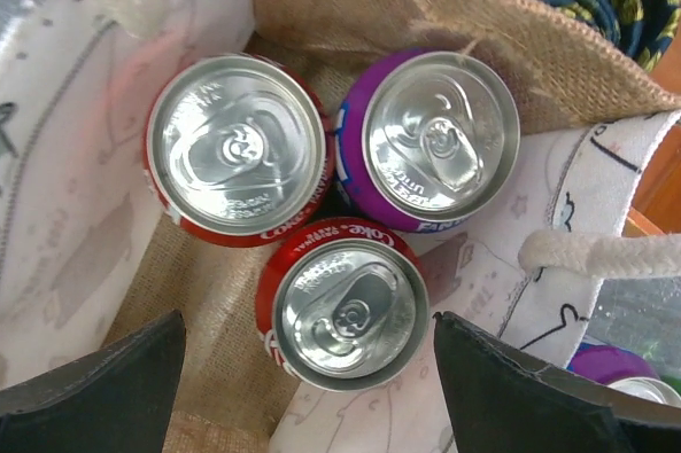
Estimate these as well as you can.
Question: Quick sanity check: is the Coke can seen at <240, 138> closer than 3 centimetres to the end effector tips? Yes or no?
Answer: No

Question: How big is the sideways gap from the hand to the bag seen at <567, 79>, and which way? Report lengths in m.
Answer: Roughly 0.074 metres to the right.

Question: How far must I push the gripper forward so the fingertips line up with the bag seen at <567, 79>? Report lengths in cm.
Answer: 4.1 centimetres ahead.

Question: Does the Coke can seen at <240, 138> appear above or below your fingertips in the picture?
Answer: The Coke can seen at <240, 138> appears above the fingertips in the picture.

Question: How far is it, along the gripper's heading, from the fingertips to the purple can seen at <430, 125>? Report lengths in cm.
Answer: It's 4.8 centimetres.

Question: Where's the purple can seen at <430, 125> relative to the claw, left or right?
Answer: The answer is right.

